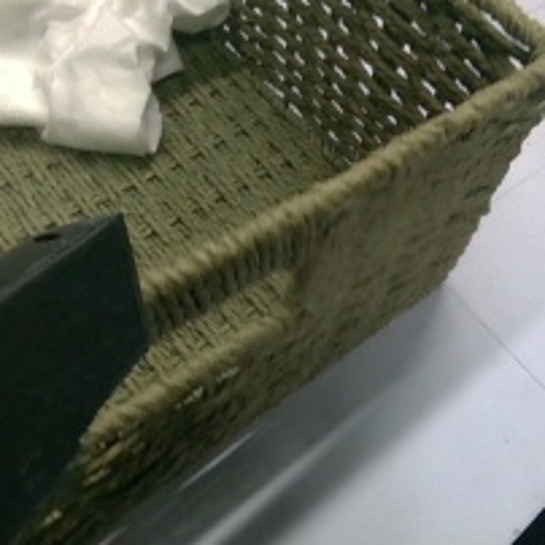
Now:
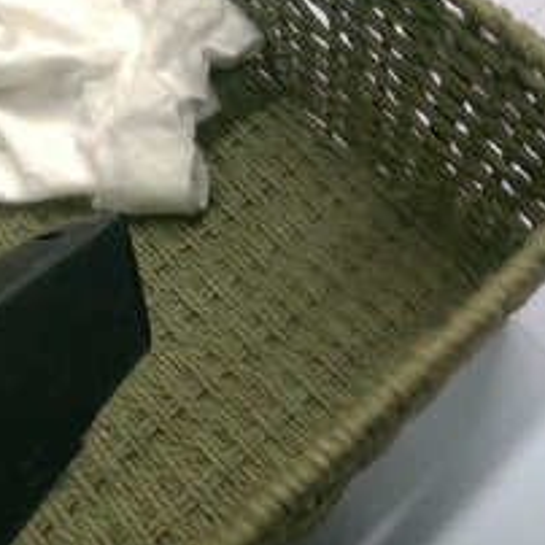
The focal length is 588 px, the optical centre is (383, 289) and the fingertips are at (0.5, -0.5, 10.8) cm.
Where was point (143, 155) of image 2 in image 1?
[98, 90]
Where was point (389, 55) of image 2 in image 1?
[339, 4]
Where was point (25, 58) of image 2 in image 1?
out of view
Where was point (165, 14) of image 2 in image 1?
out of view
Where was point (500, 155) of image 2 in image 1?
[433, 93]
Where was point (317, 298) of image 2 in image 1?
[255, 244]
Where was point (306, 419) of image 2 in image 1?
[226, 351]
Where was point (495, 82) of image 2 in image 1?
[429, 15]
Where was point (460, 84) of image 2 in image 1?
[398, 22]
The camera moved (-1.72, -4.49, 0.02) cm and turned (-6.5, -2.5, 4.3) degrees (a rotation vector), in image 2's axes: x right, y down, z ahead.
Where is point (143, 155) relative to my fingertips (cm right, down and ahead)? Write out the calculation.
Match in image 1: (98, 90)
Lens distortion: small
Corrected for the turn = (98, 90) rotated by (6.5, 2.5, -4.3) degrees = (101, 40)
Disparity in y = 40 - 155 = -115 px
Pixels from centre = 40 - 289 = -249 px
Depth = (focal length × move down - pixels from centre × move ahead) / disparity = (588 × (-4.49) - (-249) × 0.02) / (-115) = (-2640.12 - (-4.98)) / (-115) = -2635.14 / (-115) = 22.9 cm
Right of the camera = (x - centre x) × depth / focal length = (143 - 383) × 22.9 / 588 = -9.3 cm
Down from the camera = (y - centre y) × depth / focal length = (155 - 289) × 22.9 / 588 = -5.2 cm
Offset = (right, down, depth) - fingertips = (-9.3, -5.2, 22.9) - (0.5, -0.5, 10.8) = (-9.8, -4.7, 12.1) cm
Is that point where the fingertips would close? no
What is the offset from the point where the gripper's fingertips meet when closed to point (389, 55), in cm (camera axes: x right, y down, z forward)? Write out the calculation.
Match in image 1: (339, 4)
Lens distortion: small
Corrected for the turn = (339, 4) rotated by (6.5, 2.5, -4.3) degrees = (338, -79)
Disparity in y = -79 - 55 = -134 px
Pixels from centre = -79 - 289 = -368 px
Depth = (focal length × move down - pixels from centre × move ahead) / disparity = (588 × (-4.49) - (-368) × 0.02) / (-134) = (-2640.12 - (-7.36)) / (-134) = -2632.76 / (-134) = 19.6 cm
Right of the camera = (x - centre x) × depth / focal length = (389 - 383) × 19.6 / 588 = 0.2 cm
Down from the camera = (y - centre y) × depth / focal length = (55 - 289) × 19.6 / 588 = -7.8 cm
Offset = (right, down, depth) - fingertips = (0.2, -7.8, 19.6) - (0.5, -0.5, 10.8) = (-0.3, -7.3, 8.8) cm
Is that point where the fingertips would close? no
